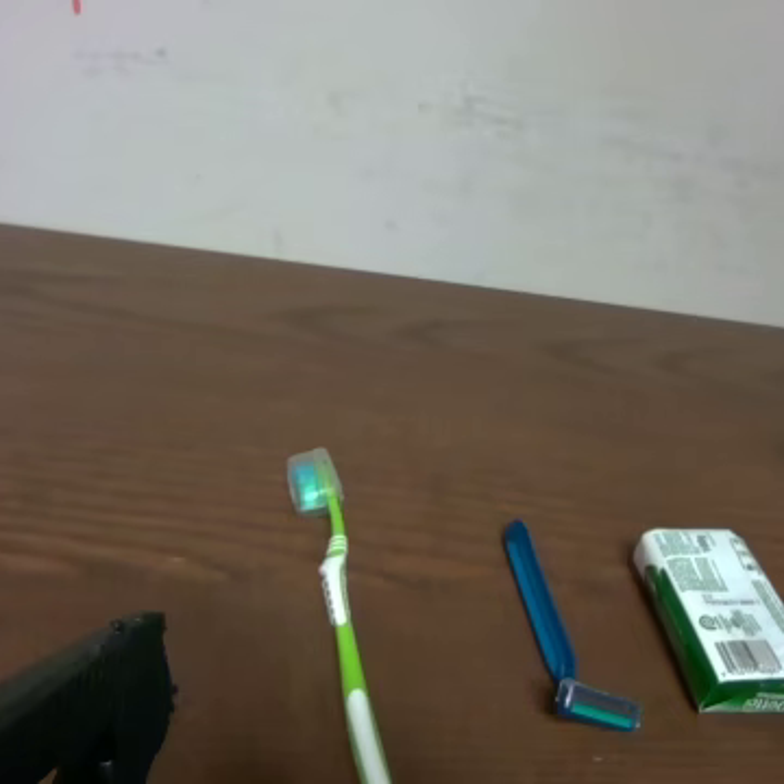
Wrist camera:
> does the green packet at pixel [745, 656] fall within 0.3 meters of gripper tips
True or false?
True
> how much do we shift the wrist sideways to center the fingers on the green toothbrush at pixel [316, 488]
Measure in metres. A rough figure will do.
Left by 0.09 meters
> would 0.4 meters of forward travel leave the gripper short of the green toothbrush at pixel [316, 488]
True or false?
False
